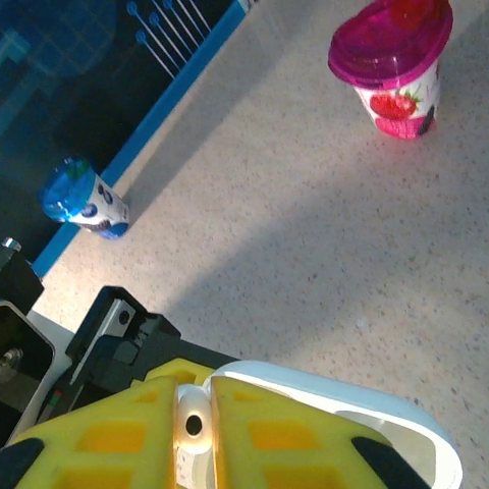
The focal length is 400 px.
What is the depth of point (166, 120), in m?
0.669
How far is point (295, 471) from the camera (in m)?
0.057
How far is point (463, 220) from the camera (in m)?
0.334
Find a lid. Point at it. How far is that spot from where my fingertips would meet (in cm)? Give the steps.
Where the fingertips would meet: at (194, 396), depth ≈ 9.3 cm
Lid: at (383, 48), depth ≈ 32.5 cm
Ahead = object depth - fingertip depth = 32.5 - 9.3 = 23.2 cm
Right of the fingertips ≈ 15.9 cm
Down from the fingertips ≈ -19.9 cm
Total distance = √(ahead² + right² + down²) = √(23.2² + 15.9² + (-19.9)²) = 34.5 cm
